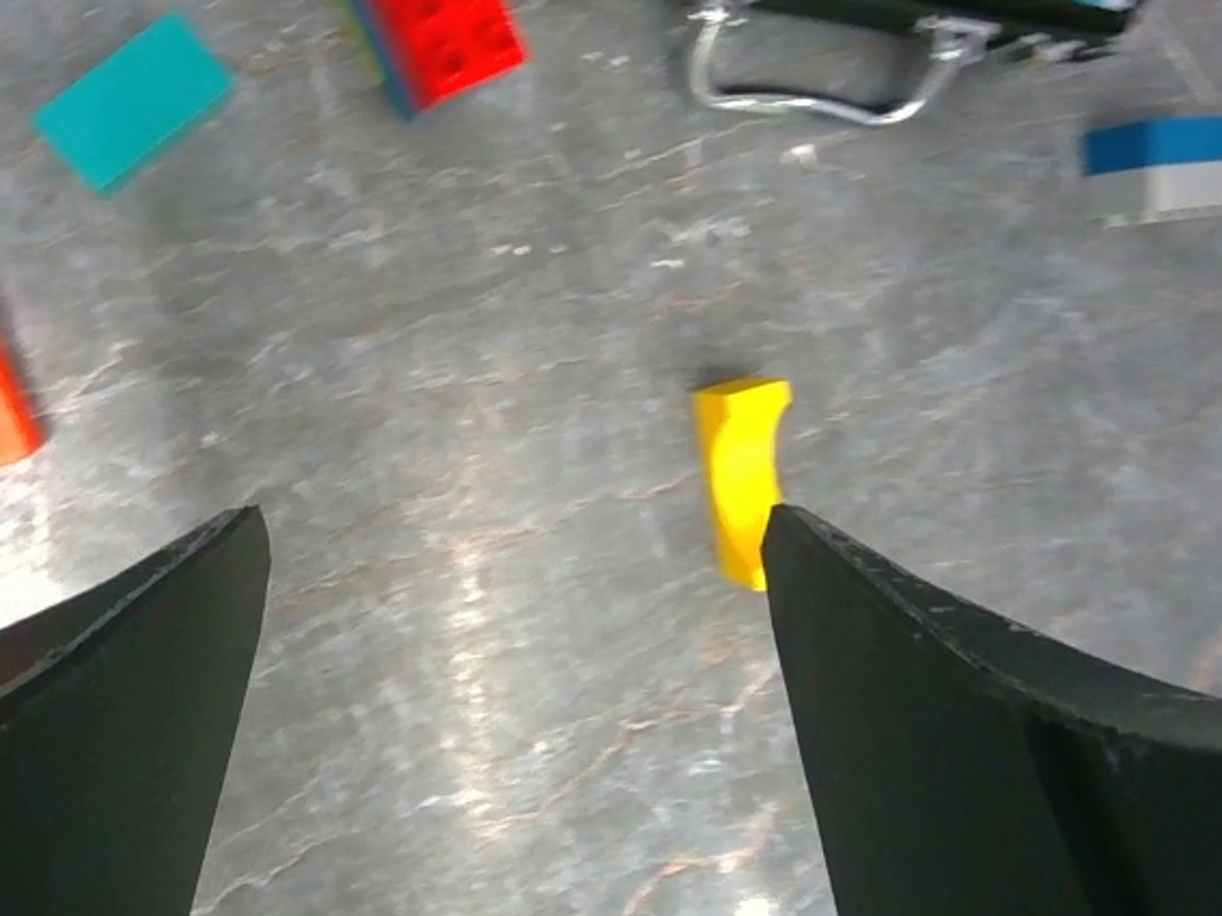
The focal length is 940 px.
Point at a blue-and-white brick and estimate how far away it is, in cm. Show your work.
Position in the image: (1169, 164)
Endpoints: (1163, 119), (1175, 216)
Apparent span = sqrt((1175 - 1163)**2 + (216 - 119)**2) = 98 px
Physical span ~ 4.1 cm
Distance from the camera = focal length * physical span / apparent span = 940 * 4.1 / 98 = 39.3 cm
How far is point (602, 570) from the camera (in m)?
0.349
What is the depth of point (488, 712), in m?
0.337
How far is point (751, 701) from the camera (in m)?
0.379
